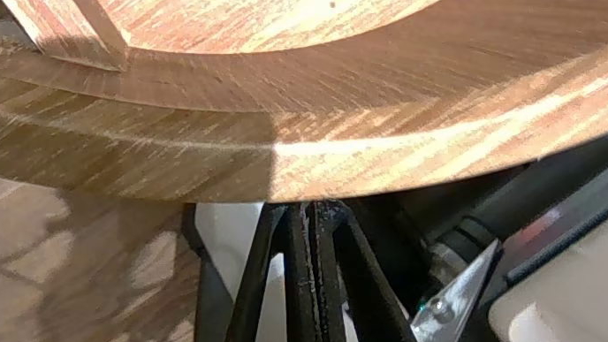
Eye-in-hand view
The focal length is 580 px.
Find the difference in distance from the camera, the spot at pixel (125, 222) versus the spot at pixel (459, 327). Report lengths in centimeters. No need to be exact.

Around 45 centimeters.

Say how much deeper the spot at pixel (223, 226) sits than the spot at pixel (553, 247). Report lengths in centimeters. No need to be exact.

Around 20 centimeters.

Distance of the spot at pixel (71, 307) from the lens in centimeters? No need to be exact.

Around 73 centimeters.

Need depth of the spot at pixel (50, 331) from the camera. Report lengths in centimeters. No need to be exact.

Around 73 centimeters.

